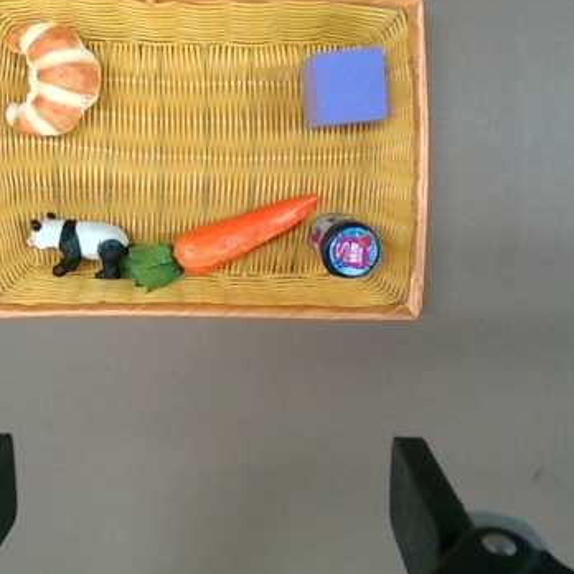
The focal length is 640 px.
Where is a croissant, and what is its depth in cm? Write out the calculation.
Pixel: (63, 68)
Edges: (52, 134), (54, 24)
Size in the image = sqrt((54 - 52)^2 + (134 - 24)^2) = 110 px
True size ≈ 9.4 cm
Distance = focal length * true size / size in the image = 640 * 9.4 / 110 = 54.7 cm
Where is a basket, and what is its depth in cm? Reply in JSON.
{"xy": [195, 139], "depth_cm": 60.4}
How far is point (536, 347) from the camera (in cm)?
64.7
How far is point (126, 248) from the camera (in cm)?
58.4
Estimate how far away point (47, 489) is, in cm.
62.9
